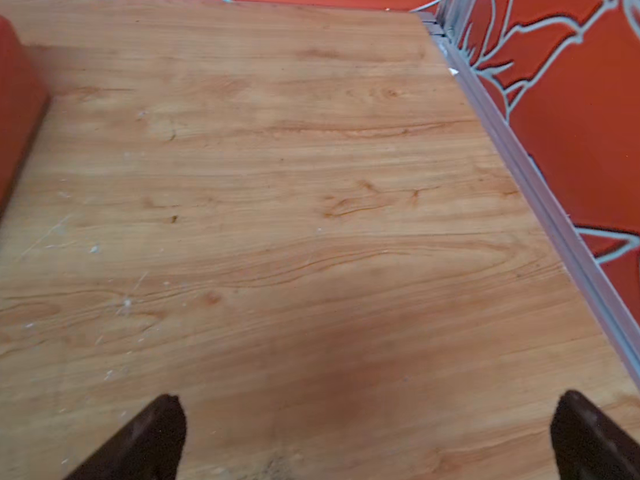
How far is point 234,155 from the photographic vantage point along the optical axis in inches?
12.77

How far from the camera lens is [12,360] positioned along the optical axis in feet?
0.768

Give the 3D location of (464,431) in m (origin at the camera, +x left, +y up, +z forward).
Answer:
(-0.085, -0.102, 0.225)

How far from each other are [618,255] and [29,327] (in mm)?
427

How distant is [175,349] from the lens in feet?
0.790

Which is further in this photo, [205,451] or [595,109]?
[595,109]

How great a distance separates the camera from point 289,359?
24.1 cm

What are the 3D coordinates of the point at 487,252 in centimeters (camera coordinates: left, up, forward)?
(-13.3, -0.9, 29.4)

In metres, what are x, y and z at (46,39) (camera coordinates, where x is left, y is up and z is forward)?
(0.254, 0.178, 0.385)

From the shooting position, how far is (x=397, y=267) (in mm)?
280

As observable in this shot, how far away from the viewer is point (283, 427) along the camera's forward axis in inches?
8.76

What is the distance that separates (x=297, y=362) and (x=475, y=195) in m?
0.200

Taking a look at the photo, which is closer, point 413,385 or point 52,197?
point 413,385

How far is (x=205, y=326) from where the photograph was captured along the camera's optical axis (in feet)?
0.816

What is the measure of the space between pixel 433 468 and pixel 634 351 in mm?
205

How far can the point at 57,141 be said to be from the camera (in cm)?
31.5

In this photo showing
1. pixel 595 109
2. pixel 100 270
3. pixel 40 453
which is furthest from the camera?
pixel 595 109

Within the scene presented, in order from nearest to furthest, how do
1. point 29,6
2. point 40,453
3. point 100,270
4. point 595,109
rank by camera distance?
point 40,453
point 100,270
point 595,109
point 29,6

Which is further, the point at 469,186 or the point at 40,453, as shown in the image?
the point at 469,186

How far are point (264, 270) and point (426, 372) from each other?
4.79 inches

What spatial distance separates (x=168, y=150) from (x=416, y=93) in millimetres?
251

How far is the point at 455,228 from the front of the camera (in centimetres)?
30.4

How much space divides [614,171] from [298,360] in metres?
0.305
